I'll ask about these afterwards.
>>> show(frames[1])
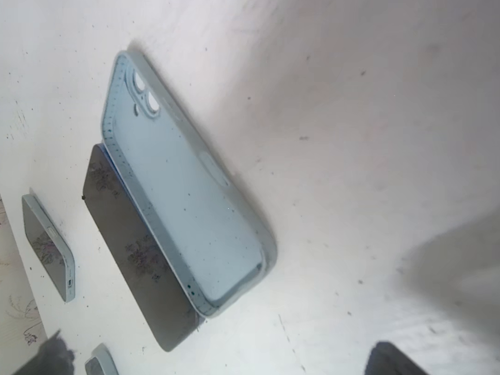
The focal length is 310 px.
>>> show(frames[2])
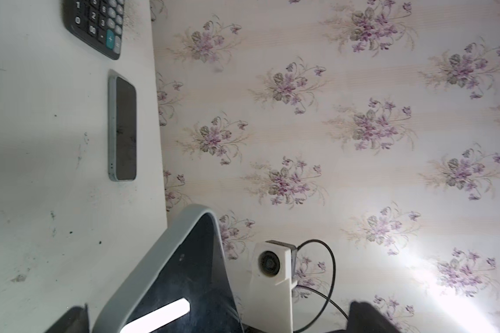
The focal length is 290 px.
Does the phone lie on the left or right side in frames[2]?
Left
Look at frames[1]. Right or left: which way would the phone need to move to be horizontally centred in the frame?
Right
